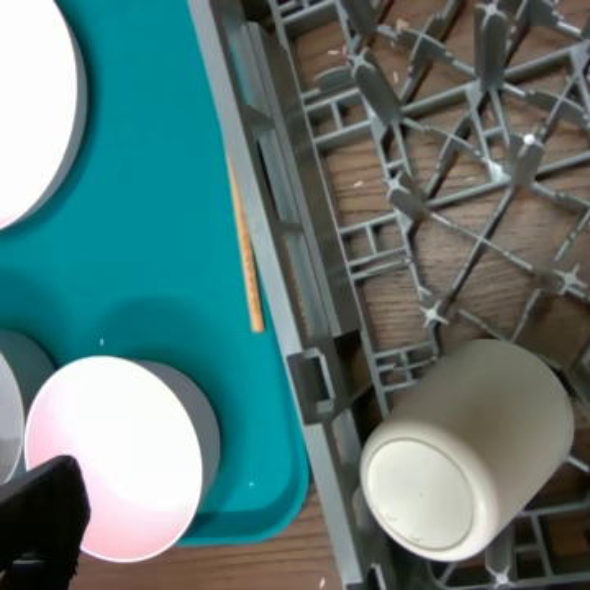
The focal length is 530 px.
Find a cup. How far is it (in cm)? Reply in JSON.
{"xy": [466, 449], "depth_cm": 18.2}
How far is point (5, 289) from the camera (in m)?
0.378
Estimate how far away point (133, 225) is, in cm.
34.8
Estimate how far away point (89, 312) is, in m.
0.360
